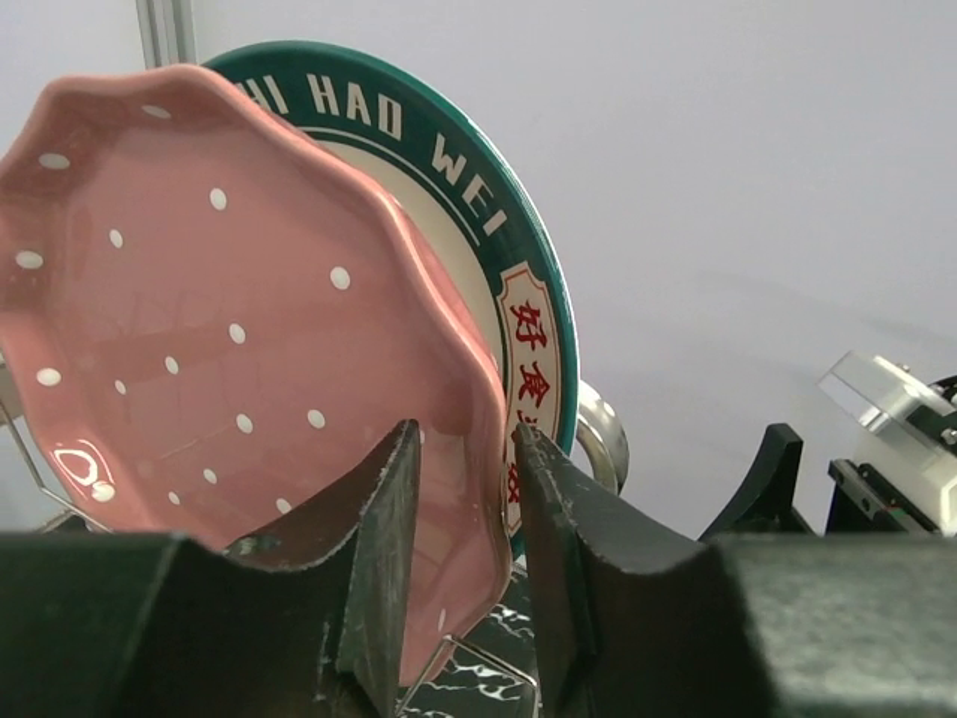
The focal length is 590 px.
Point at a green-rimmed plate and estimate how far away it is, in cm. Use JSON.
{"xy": [391, 126], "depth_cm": 18.2}
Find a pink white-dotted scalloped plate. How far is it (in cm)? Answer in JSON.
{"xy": [228, 310], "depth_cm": 17.6}
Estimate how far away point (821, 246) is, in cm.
40.8
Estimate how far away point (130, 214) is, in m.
0.177
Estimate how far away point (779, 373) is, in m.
0.460
